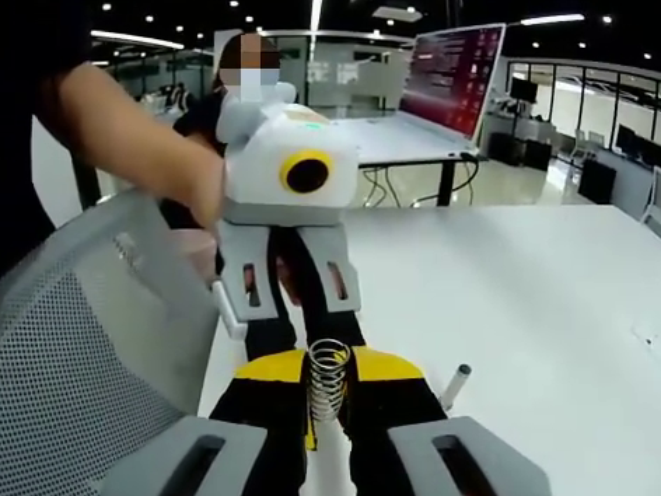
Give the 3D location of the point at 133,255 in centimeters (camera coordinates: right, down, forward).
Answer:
(-18.5, 1.1, 23.7)

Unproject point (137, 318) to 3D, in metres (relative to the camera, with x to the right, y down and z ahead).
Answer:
(-0.171, 0.067, 0.221)

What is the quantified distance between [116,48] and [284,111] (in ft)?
21.733

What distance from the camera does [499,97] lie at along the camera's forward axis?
13.507ft

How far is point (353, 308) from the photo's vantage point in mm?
165

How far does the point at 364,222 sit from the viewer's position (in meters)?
0.561

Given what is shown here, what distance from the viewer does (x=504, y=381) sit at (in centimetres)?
24.9

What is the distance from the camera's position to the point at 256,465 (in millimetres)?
49

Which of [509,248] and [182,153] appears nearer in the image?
[182,153]

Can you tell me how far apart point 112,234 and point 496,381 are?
15.65 inches

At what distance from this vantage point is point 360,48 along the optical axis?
475.2 centimetres

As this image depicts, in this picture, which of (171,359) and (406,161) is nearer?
(171,359)

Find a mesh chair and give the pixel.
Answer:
[42, 369]

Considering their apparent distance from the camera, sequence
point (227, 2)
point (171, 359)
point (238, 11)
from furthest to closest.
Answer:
point (238, 11) > point (227, 2) > point (171, 359)

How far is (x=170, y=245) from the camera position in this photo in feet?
0.956

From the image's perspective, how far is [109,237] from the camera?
0.213 m

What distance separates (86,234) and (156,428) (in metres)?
0.175

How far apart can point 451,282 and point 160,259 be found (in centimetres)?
37.2
